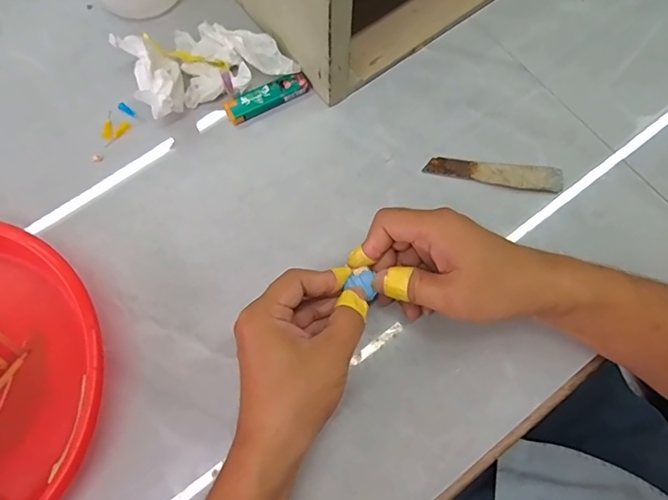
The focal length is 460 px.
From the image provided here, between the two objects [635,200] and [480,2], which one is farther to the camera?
[480,2]

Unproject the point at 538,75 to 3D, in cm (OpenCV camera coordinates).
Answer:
(19.5, -16.5, 44.0)

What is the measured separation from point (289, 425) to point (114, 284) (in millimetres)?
195

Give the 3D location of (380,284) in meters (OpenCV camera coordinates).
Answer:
(0.034, 0.025, 0.340)

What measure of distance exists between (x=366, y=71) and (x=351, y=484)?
1.156 feet

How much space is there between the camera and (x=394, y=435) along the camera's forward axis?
34.3 cm

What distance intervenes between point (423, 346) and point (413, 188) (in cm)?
13.6

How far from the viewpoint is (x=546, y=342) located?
364mm

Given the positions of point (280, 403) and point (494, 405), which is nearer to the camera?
point (280, 403)

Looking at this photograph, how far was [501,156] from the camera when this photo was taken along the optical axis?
0.418 meters

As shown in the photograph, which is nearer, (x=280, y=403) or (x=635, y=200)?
(x=280, y=403)

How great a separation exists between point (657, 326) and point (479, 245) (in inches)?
5.22

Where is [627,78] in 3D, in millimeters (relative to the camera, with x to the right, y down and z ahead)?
(279, -164, 441)

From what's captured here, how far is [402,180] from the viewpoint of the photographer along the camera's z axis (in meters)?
0.409

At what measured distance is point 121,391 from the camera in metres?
0.354

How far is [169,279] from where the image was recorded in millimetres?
381

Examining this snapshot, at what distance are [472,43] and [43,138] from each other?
1.355 ft

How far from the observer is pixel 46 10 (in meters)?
0.464

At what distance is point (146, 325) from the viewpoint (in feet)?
1.213

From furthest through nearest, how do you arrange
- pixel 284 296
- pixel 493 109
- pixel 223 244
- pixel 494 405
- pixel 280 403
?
1. pixel 493 109
2. pixel 223 244
3. pixel 494 405
4. pixel 284 296
5. pixel 280 403

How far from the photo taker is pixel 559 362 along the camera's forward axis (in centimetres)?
36.3

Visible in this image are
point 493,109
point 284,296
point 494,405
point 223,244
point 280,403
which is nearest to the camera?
point 280,403

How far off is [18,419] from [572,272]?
1.351 ft
